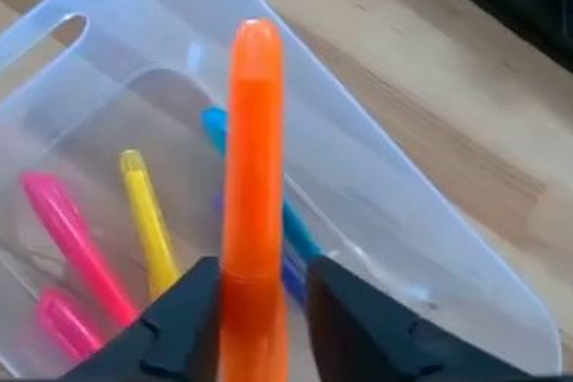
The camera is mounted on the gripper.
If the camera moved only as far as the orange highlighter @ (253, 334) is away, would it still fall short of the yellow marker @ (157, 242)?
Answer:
yes
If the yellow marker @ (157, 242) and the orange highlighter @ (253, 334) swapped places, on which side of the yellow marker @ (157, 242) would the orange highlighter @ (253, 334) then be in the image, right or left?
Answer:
left
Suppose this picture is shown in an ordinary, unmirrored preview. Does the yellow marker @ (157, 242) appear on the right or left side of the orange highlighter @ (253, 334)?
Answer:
left
